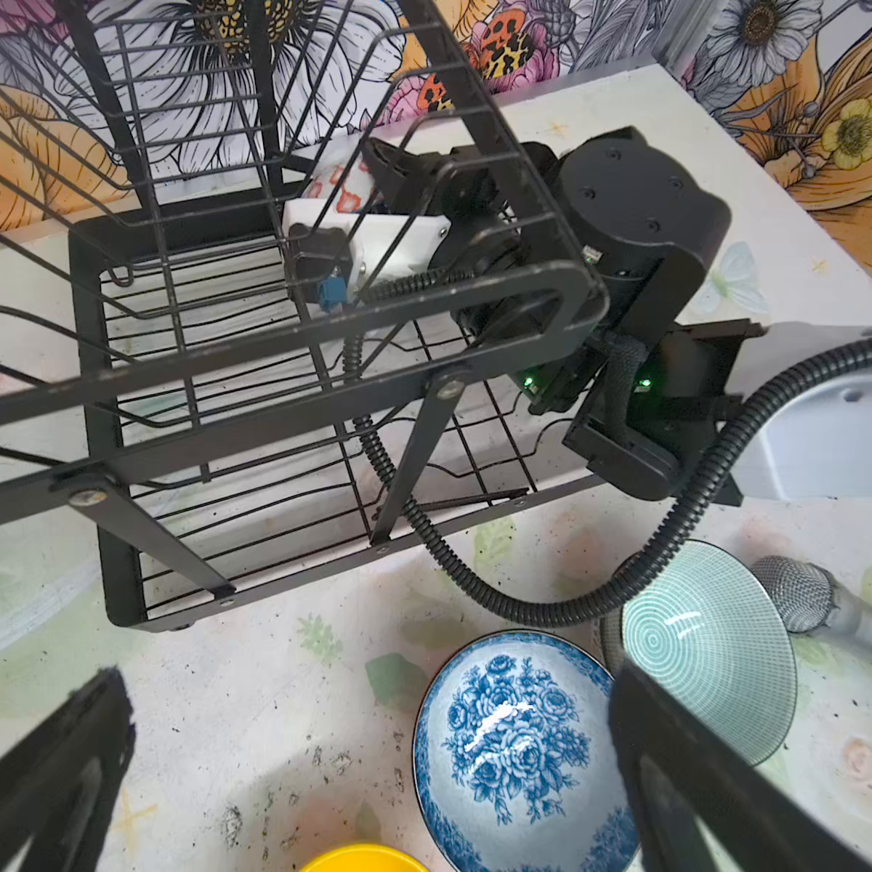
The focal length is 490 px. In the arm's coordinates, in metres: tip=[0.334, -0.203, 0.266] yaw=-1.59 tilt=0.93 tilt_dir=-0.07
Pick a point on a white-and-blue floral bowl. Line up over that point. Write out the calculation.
White-and-blue floral bowl: pixel (517, 779)
Spot straight below the gripper: (339, 689)
Error right in the image ~ 0.104 m
Error up in the image ~ -0.044 m
Image right, in the arm's axes = (cos(yaw), sin(yaw)) = (cos(-1.59), sin(-1.59)) = (-0.019, -1.000)
Image up, in the arm's axes = (-sin(yaw), cos(yaw)) = (1.000, -0.019)
Move = error right * image right + error up * image up = 0.104 * (-0.019, -1.000) + (-0.044) * (1.000, -0.019) = (-0.046, -0.103) m
Goal = tip + move = (0.334, -0.203) + (-0.046, -0.103) = (0.288, -0.306) m
Distance to move = sqrt((-0.046)**2 + (-0.103)**2) = 0.113 m
Lined up before the move (within 0.02 m)? 0.113 >= 0.02, so no
